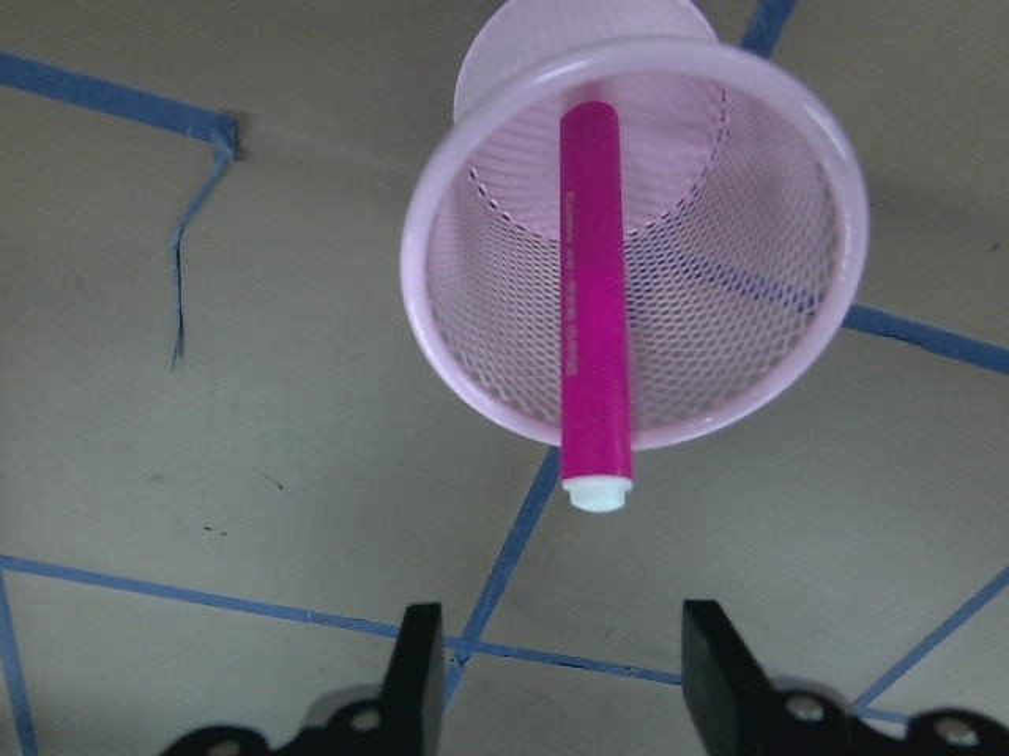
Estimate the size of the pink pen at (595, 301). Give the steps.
Physical span ~ 9.9 cm
Opposite edges: (594, 101), (597, 511)
Span in pixels = sqrt((597 - 594)**2 + (511 - 101)**2) = 410 px
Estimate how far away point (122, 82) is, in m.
0.21
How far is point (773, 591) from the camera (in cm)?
35.4
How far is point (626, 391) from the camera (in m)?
0.16
